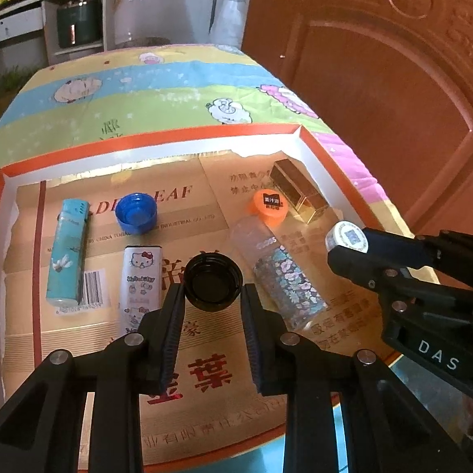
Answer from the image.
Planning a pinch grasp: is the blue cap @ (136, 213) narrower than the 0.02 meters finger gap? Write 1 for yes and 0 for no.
0
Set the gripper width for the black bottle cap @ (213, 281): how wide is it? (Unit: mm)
around 30 millimeters
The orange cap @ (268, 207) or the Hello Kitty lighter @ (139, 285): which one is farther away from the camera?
the orange cap
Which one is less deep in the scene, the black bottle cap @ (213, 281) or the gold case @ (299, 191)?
the black bottle cap
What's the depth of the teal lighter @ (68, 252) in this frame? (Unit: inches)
around 5.8 inches
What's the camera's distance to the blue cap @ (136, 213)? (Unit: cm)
around 17.9 centimeters
